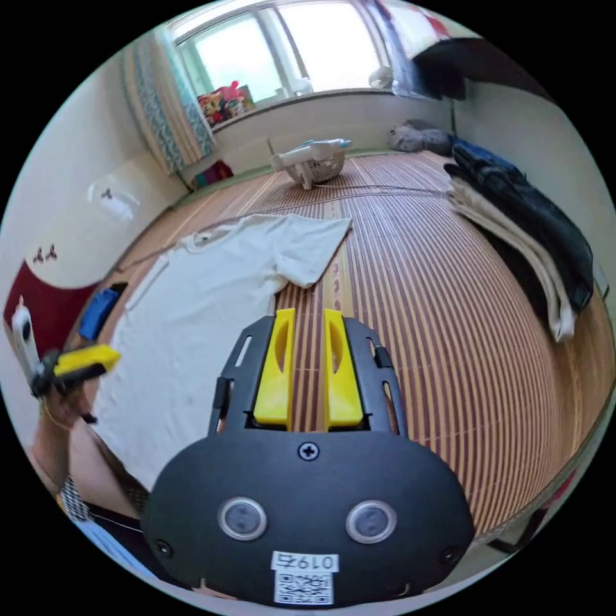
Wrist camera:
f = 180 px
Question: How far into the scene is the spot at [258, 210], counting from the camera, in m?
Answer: Seen from the camera, the spot at [258, 210] lies at a depth of 0.56 m.

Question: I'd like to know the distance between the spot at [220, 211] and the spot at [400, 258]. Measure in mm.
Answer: The estimated distance from the spot at [400, 258] to the spot at [220, 211] is 777 mm.

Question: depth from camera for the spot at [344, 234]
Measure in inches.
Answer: From the lens, the spot at [344, 234] is about 13 in away.

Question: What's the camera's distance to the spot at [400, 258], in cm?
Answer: The camera is separated from the spot at [400, 258] by 28 cm.

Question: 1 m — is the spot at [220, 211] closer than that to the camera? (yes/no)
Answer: yes

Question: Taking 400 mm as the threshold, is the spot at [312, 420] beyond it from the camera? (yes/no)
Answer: no

